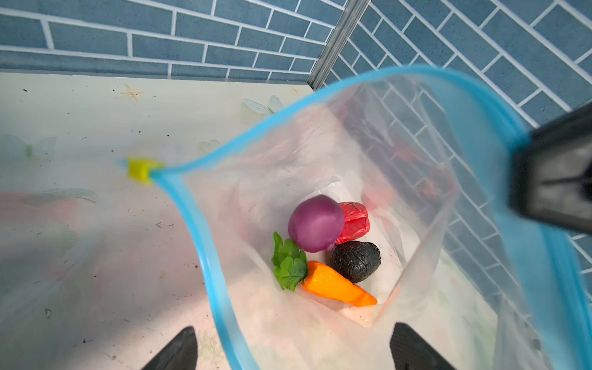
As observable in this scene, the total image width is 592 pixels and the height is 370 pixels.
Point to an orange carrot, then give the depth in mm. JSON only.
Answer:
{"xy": [333, 285], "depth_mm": 269}

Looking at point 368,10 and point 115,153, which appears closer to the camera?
point 115,153

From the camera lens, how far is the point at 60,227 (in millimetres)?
215

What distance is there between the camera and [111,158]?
0.28 metres

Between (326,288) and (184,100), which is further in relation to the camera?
(184,100)

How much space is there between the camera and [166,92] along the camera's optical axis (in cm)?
38.5

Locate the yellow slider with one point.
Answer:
(139, 170)

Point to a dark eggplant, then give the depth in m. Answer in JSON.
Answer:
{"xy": [356, 260], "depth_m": 0.302}

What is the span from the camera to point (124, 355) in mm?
183

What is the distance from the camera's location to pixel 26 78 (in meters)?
0.29

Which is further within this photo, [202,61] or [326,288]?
[202,61]

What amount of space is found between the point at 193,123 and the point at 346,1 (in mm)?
483

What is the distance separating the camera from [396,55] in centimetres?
57.5

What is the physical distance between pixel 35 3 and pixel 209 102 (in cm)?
21.3

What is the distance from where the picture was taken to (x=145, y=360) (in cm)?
18.7

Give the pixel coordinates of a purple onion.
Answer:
(315, 223)

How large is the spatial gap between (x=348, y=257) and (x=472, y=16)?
0.51 m

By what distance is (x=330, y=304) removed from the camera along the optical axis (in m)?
0.30

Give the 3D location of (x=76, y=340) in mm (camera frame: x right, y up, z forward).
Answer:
(-182, -120, 175)

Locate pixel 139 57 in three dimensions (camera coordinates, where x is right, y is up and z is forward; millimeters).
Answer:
(-259, 195, 388)

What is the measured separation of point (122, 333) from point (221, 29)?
0.46 m
